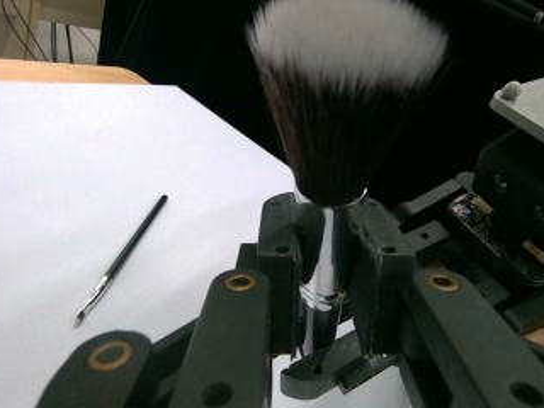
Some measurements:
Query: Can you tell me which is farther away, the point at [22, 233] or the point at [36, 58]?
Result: the point at [36, 58]
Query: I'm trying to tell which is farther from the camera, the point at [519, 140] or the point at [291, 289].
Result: the point at [519, 140]
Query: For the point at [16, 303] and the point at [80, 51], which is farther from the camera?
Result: the point at [80, 51]
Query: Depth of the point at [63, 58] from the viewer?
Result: about 165.9 centimeters
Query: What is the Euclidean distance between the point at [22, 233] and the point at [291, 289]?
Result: about 23.5 centimeters
